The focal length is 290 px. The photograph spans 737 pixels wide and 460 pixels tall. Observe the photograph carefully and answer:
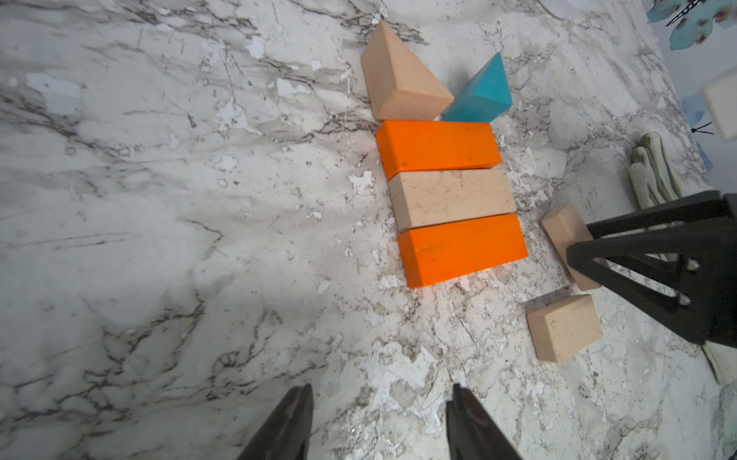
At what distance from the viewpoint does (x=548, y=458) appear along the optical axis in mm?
174

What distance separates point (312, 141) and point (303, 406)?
115 millimetres

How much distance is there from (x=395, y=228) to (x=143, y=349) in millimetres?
120

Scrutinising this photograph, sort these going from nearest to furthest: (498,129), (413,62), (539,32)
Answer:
(413,62) < (498,129) < (539,32)

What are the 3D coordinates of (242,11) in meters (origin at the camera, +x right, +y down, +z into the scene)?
(-0.066, -0.107, 0.154)

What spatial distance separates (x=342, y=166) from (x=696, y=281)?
191mm

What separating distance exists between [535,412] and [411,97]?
0.193 meters

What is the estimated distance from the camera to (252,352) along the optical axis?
0.120 metres

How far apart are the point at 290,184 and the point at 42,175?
86 mm

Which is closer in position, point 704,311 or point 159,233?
point 159,233

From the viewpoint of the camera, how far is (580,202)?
0.260 metres

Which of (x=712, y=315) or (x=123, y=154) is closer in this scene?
(x=123, y=154)

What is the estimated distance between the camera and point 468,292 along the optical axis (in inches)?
6.97

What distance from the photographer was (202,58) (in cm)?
14.0

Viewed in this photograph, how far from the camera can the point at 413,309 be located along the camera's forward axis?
0.157 metres

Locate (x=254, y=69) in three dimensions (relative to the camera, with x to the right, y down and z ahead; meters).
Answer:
(-0.058, -0.077, 0.150)

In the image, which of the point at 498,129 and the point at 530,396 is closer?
the point at 530,396

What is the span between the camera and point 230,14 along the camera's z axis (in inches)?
5.94

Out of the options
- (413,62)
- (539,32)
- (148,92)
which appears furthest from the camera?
(539,32)

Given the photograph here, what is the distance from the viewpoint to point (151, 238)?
11.4cm

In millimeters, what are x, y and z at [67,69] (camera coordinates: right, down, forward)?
(-116, -58, 115)

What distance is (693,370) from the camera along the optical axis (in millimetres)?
282

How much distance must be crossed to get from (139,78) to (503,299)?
0.221 metres
